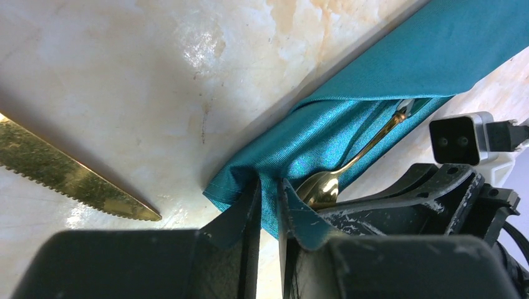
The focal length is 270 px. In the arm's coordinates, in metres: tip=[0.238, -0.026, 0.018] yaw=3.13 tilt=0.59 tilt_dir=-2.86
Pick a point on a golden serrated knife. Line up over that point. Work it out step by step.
Golden serrated knife: pixel (30, 157)
Where the gripper would land: (260, 174)
Offset right in the image ≈ -0.084 m
Offset up in the image ≈ 0.056 m
Image right, in the arm's axes = (cos(yaw), sin(yaw)) = (cos(3.13), sin(3.13)) = (-1.000, 0.012)
Image up, in the arm's axes = (-sin(yaw), cos(yaw)) = (-0.012, -1.000)
Move = offset right × image right + offset up × image up = -0.084 × (-1.000, 0.012) + 0.056 × (-0.012, -1.000) = (0.083, -0.057) m
New position = tip + move = (0.238, -0.026) + (0.083, -0.057) = (0.321, -0.083) m
Length of the move = √(0.083² + (-0.057)²) = 0.101 m
Lined up before moving (within 0.02 m)? 0.101 ≥ 0.02, so no
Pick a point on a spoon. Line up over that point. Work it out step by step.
Spoon: pixel (318, 190)
Where the gripper would land: (260, 174)
Offset right in the image ≈ 0.027 m
Offset up in the image ≈ -0.009 m
Image right, in the arm's axes = (cos(yaw), sin(yaw)) = (cos(3.13), sin(3.13)) = (-1.000, 0.012)
Image up, in the arm's axes = (-sin(yaw), cos(yaw)) = (-0.012, -1.000)
Move = offset right × image right + offset up × image up = 0.027 × (-1.000, 0.012) + (-0.009) × (-0.012, -1.000) = (-0.027, 0.009) m
New position = tip + move = (0.238, -0.026) + (-0.027, 0.009) = (0.211, -0.017) m
Length of the move = √((-0.027)² + 0.009²) = 0.028 m
Lined up before moving (within 0.02 m)? 0.028 ≥ 0.02, so no
